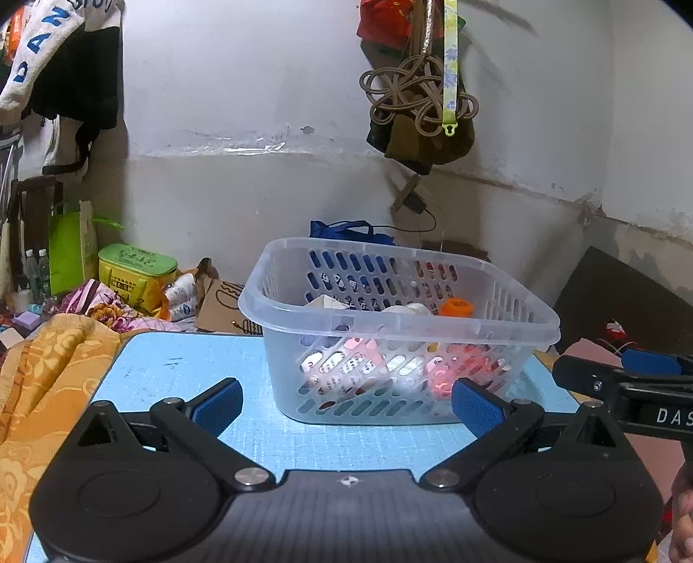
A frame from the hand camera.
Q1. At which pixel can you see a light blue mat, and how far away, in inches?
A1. 181,371, 12.6 in

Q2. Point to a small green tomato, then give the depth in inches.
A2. This image doesn't seem to have a small green tomato in it.

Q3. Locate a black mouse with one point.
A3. There isn't a black mouse in this view.

